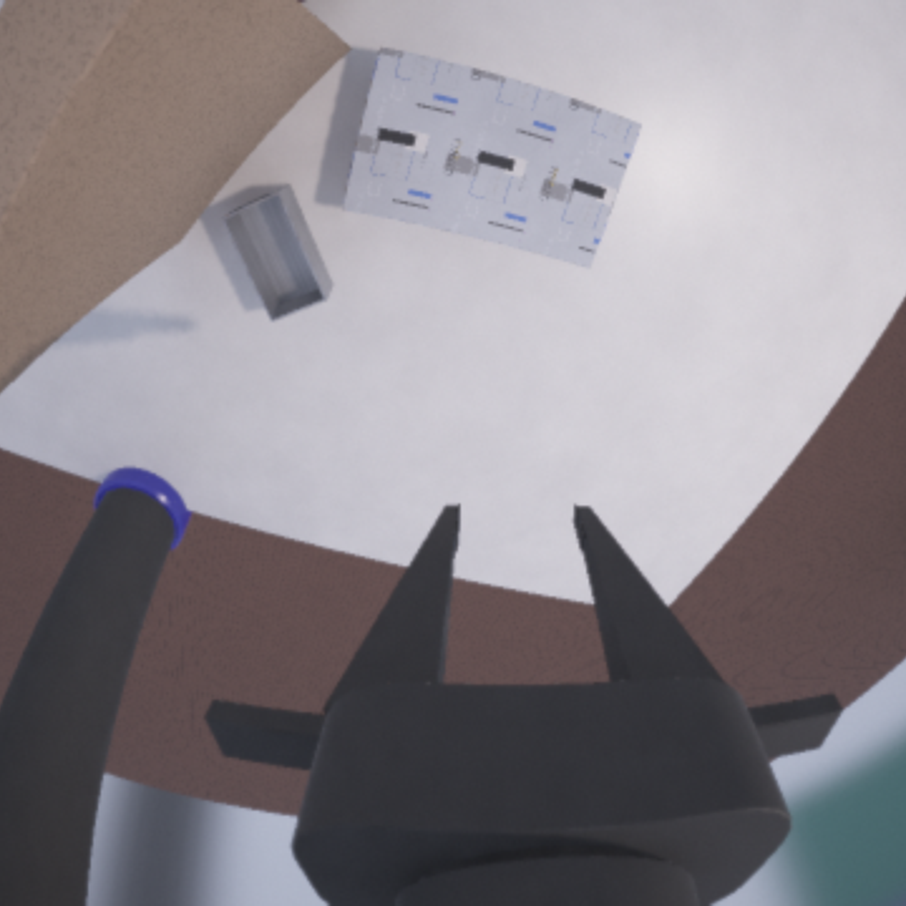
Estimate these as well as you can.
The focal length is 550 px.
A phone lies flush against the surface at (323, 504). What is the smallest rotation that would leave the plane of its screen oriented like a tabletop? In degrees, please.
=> 0
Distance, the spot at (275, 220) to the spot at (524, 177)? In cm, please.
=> 16
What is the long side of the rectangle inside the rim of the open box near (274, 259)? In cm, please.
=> 7
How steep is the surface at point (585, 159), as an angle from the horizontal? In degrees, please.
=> 0
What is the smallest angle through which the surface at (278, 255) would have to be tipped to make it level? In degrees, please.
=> 1
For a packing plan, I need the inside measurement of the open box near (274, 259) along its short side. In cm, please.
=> 4
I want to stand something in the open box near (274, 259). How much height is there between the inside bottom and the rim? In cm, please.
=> 3
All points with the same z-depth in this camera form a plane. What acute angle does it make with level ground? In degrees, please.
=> 36
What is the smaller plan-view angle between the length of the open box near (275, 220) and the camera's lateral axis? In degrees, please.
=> 72
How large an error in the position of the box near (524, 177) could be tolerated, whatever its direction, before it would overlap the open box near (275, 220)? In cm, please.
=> 3
